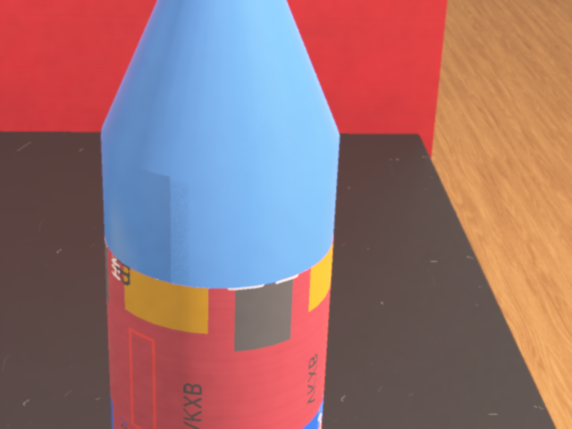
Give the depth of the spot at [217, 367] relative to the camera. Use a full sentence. The spot at [217, 367] appears at a camera distance of 14.2 inches.
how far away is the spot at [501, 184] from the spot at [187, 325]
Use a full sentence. Between the spot at [187, 325] and the spot at [501, 184], the distance is 81.8 inches.
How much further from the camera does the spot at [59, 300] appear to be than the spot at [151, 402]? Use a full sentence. The spot at [59, 300] is more remote from the camera than the spot at [151, 402] by 10.0 inches.
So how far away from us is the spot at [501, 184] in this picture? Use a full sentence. The camera is separated from the spot at [501, 184] by 93.5 inches.
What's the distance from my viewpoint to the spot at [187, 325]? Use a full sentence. The distance between the lens and the spot at [187, 325] is 13.9 inches.
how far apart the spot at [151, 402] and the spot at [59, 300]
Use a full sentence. The direct distance between the spot at [151, 402] and the spot at [59, 300] works out to 10.5 inches.
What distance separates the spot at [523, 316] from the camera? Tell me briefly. The spot at [523, 316] is at a depth of 74.8 inches.
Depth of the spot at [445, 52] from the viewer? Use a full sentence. In this image, the depth of the spot at [445, 52] is roughly 124.1 inches.
